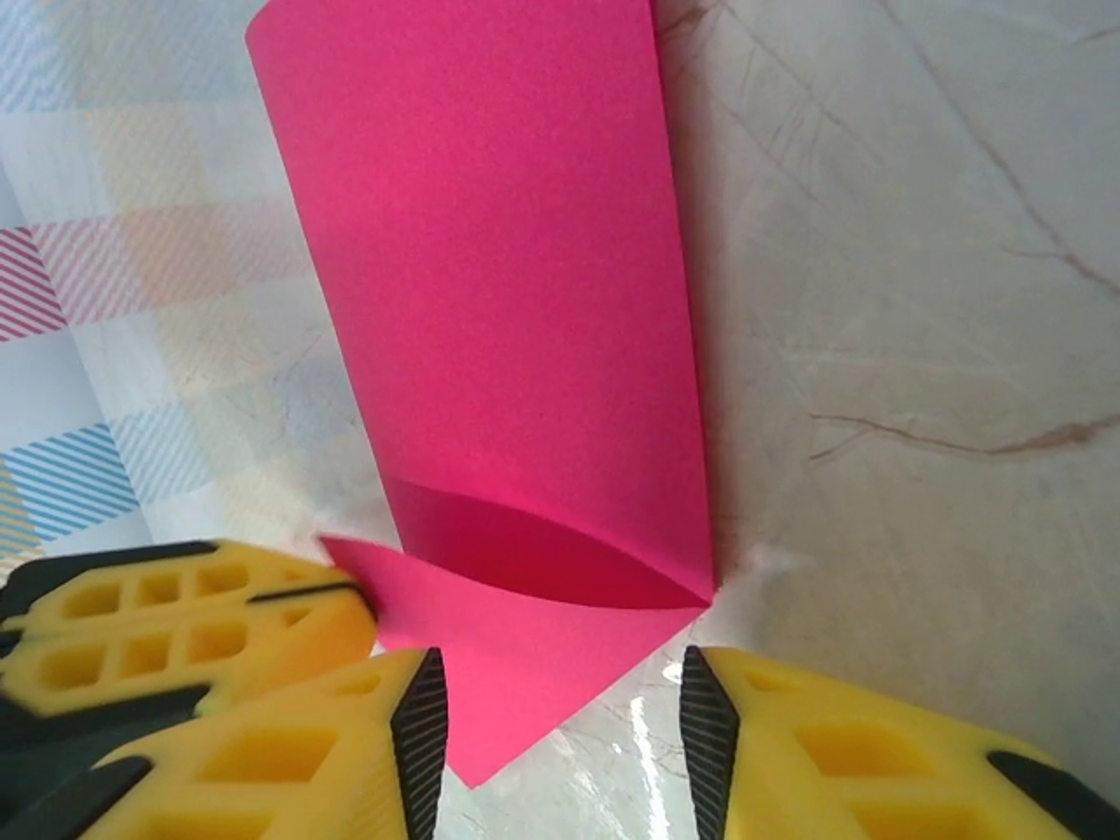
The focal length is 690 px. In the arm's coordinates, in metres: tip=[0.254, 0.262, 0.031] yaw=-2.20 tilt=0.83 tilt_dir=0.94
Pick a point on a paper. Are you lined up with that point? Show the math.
Paper: pixel (508, 315)
Going straight down, the gripper lands at: (661, 610)
Error right in the image ≈ -0.032 m
Error up in the image ≈ 0.041 m
Image right, in the arm's axes = (cos(yaw), sin(yaw)) = (cos(-2.20), sin(-2.20)) = (-0.589, -0.808)
Image up, in the arm's axes = (-sin(yaw), cos(yaw)) = (0.808, -0.589)
Move = error right × image right + error up × image up = -0.032 × (-0.589, -0.808) + 0.041 × (0.808, -0.589) = (0.052, 0.002) m
Goal = tip + move = (0.254, 0.262) + (0.052, 0.002) = (0.306, 0.264) m
Distance to move = √(0.052² + 0.002²) = 0.052 m
Lined up (within 0.02 m)? 0.052 ≥ 0.02, so no
